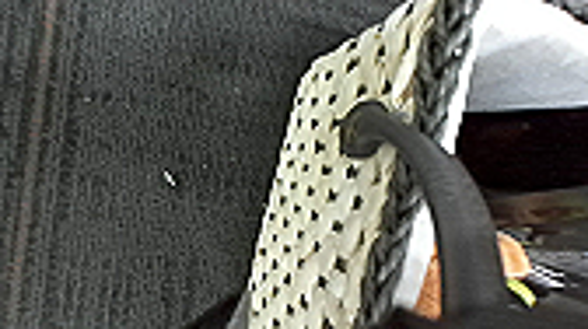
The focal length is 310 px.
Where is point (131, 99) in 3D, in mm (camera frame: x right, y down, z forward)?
(-119, -55, 234)

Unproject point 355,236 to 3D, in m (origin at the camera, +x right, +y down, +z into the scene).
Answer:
(0.030, 0.029, 0.142)

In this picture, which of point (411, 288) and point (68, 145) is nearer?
point (411, 288)

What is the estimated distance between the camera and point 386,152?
0.443 feet

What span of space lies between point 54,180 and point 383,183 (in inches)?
8.82

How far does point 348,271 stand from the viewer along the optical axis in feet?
0.464

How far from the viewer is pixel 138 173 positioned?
0.238 metres

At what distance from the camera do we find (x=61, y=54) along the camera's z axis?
0.218m

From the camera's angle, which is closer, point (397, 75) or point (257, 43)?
point (397, 75)

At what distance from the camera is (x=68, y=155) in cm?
22.2

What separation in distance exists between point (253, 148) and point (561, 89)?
206 millimetres

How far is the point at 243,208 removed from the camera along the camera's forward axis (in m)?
0.267

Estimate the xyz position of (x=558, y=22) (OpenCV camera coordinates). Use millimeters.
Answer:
(114, -64, 132)

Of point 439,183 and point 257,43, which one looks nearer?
point 439,183

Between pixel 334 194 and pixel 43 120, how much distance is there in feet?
0.676

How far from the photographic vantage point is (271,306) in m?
0.213

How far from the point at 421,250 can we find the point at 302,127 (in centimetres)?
13.2

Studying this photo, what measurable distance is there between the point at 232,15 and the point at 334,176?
17.0cm

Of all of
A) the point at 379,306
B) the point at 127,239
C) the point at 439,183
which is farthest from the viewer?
the point at 127,239

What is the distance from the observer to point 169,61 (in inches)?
9.53

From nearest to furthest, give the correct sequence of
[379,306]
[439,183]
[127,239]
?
1. [439,183]
2. [379,306]
3. [127,239]

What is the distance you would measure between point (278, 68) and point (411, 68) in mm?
165

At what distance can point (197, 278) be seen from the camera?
258 mm
